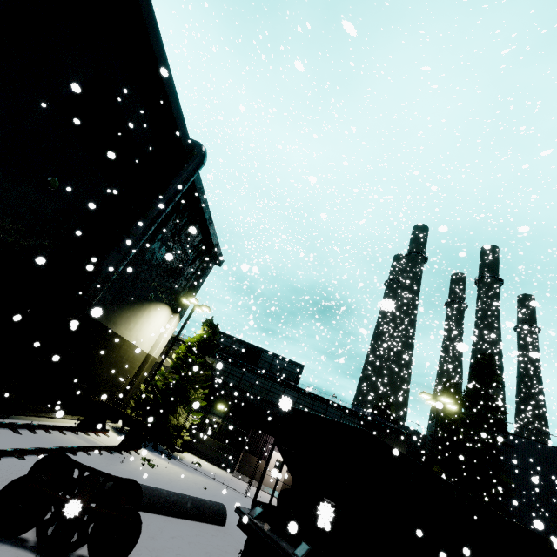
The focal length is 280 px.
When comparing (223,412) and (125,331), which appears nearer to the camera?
(125,331)

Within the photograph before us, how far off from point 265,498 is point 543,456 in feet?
98.1

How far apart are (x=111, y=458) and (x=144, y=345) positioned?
31.7 feet

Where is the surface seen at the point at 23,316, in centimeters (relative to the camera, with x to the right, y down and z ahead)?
(-1068, 159, 1169)

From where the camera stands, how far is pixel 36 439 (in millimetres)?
10375

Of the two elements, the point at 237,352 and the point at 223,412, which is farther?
the point at 237,352

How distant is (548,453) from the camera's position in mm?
28516

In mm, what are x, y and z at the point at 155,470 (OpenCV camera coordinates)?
(-6052, 9432, 13688)

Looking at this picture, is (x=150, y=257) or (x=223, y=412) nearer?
(x=150, y=257)

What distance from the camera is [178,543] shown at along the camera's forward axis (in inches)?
316

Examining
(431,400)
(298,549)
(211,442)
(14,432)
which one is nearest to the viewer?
(298,549)

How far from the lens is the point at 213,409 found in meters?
23.4

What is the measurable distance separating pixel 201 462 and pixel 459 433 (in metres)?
21.7

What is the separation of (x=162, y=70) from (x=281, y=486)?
27.1 meters

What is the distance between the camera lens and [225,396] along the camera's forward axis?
23797mm

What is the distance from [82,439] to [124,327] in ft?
22.4

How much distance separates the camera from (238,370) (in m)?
25.0

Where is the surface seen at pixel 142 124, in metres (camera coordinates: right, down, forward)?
(-6.89, -7.81, 14.08)

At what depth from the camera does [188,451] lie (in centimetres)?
2180

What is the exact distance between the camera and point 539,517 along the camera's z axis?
86.1 feet

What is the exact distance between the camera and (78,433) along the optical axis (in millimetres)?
13391

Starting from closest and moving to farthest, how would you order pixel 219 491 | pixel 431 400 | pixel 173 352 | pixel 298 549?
pixel 298 549 → pixel 219 491 → pixel 431 400 → pixel 173 352

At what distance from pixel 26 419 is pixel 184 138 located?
52.1ft
